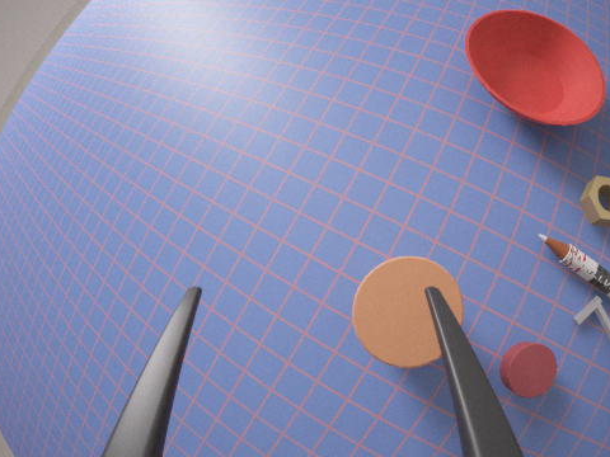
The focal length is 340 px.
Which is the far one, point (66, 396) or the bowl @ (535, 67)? Point (66, 396).
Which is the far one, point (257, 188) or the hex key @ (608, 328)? Point (257, 188).
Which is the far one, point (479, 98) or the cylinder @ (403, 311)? Point (479, 98).
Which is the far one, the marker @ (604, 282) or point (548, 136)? Point (548, 136).
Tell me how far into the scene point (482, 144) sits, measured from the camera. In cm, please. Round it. About 22 cm.
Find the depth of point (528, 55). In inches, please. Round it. About 9 in.
